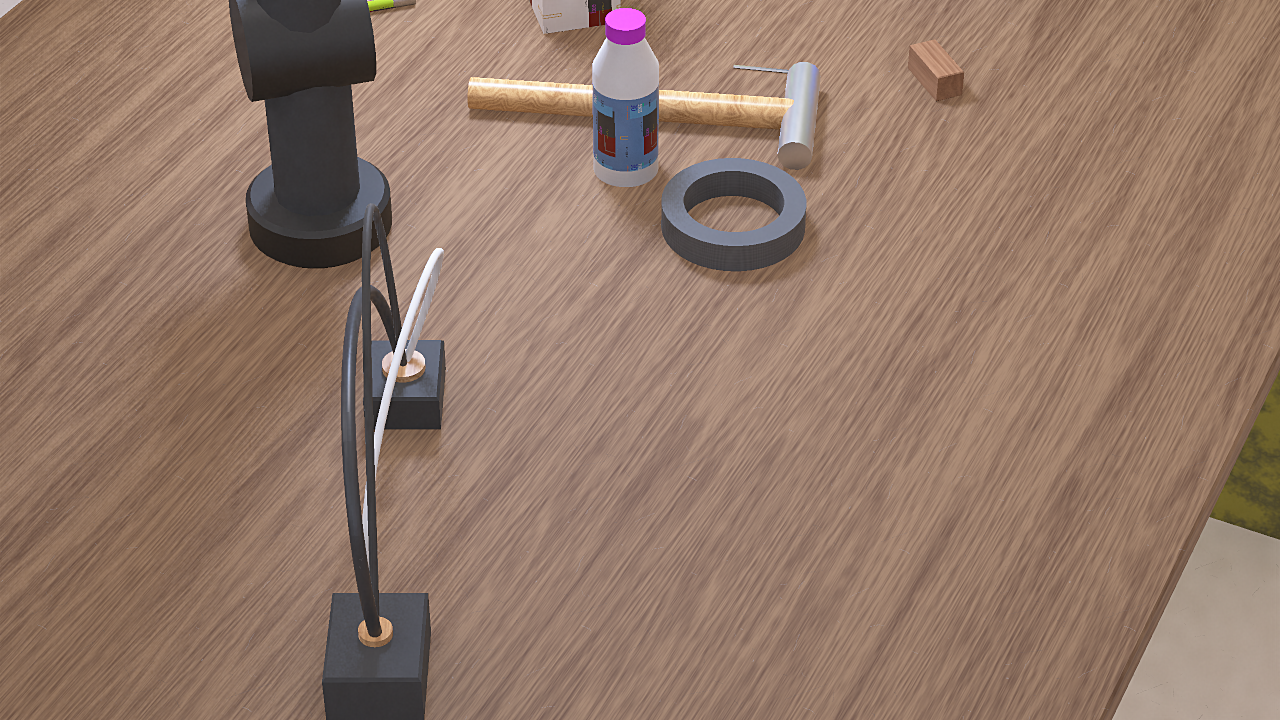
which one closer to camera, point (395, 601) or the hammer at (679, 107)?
point (395, 601)
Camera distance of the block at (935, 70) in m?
2.10
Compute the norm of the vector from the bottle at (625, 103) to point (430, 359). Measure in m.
0.28
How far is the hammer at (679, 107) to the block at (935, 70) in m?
0.21
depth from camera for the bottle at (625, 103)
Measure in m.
1.97
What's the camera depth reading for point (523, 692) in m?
1.63
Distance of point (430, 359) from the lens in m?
1.82
